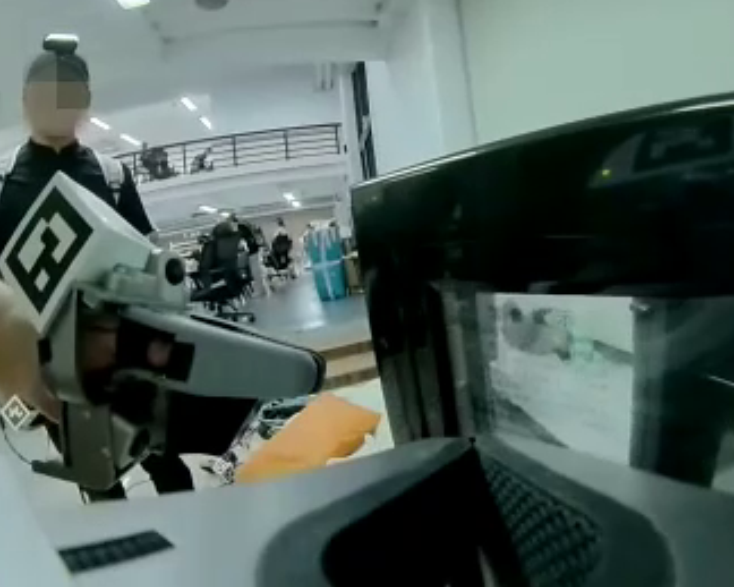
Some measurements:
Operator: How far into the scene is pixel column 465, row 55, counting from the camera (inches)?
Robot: Approx. 67.7 in.
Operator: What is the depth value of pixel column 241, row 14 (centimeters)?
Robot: Approx. 230.6 cm.
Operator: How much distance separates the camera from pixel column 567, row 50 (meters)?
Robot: Approx. 0.924 m.
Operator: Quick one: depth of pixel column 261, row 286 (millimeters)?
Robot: Approx. 5660 mm.
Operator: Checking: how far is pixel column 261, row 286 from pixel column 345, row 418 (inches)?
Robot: Approx. 183.4 in.
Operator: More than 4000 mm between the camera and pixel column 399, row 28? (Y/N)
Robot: N.
